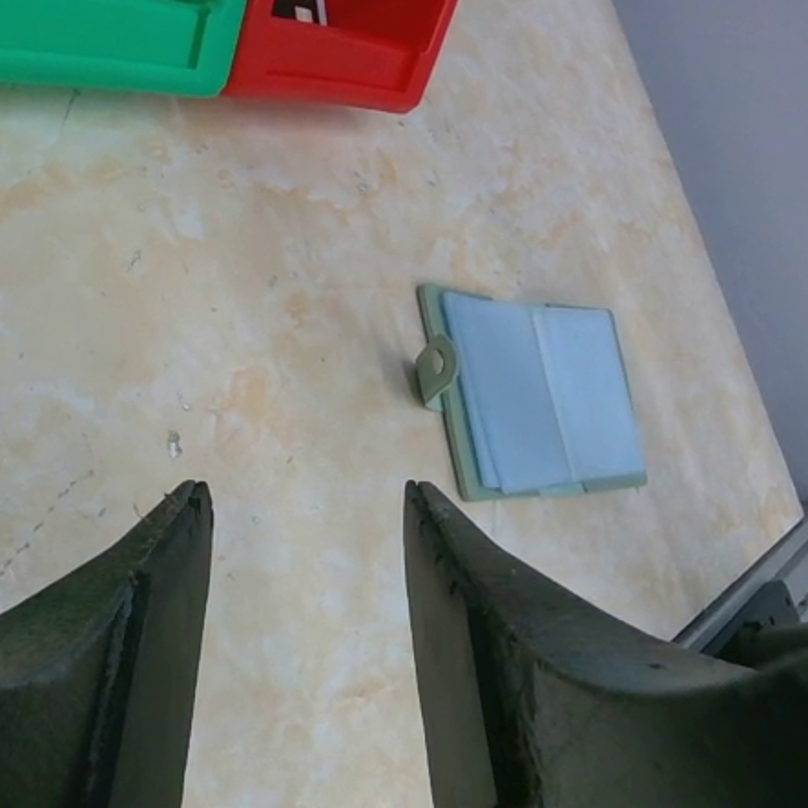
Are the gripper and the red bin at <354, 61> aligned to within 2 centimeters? no
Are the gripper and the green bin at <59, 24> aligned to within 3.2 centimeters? no
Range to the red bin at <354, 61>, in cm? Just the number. 32.8
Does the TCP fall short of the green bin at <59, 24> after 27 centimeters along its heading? no
